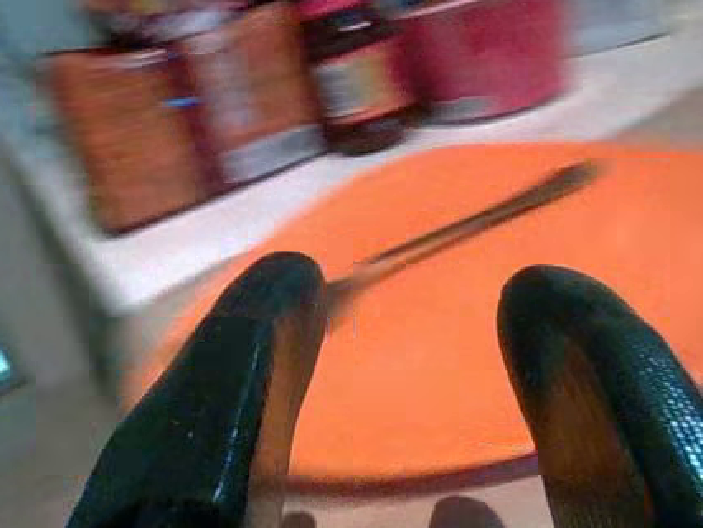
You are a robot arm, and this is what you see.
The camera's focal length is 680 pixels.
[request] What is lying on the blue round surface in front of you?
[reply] The surface is orange; a utensil is on it.
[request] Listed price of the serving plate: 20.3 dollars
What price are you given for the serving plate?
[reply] The serving plate is listed at 20.3 dollars.
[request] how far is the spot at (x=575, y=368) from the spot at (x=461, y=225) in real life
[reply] roughly 20.3 cm
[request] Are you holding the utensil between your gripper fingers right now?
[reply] No, your fingers are apart and the utensil is lying on the surface beyond them.
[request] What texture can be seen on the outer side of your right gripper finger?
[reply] It has a fine grid of small raised bumps.
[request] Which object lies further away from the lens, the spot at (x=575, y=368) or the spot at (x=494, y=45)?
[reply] the spot at (x=494, y=45)
